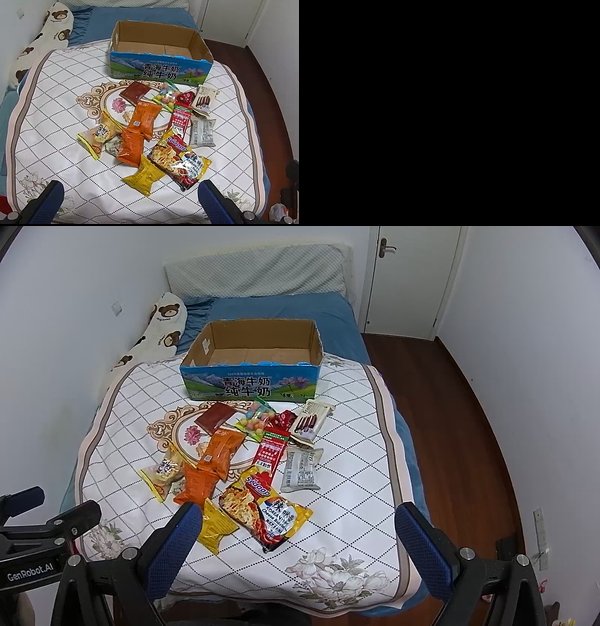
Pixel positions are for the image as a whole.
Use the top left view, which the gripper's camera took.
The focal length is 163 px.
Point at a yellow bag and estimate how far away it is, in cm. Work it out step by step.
Position in the image: (144, 175)
Edges: (134, 188), (153, 164)
Span in pixels = sqrt((153 - 134)**2 + (188 - 164)**2) = 31 px
Physical span ~ 6.5 cm
Distance from the camera = focal length * physical span / span in pixels = 163 * 6.5 / 31 = 34.2 cm
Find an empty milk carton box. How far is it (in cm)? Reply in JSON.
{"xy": [160, 56], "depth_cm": 36.9}
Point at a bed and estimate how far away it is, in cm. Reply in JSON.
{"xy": [45, 102], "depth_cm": 40.5}
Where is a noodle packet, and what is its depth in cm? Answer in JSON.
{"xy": [180, 160], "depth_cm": 33.9}
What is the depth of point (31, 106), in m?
0.40
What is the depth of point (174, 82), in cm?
44.5
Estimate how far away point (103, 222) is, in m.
0.33
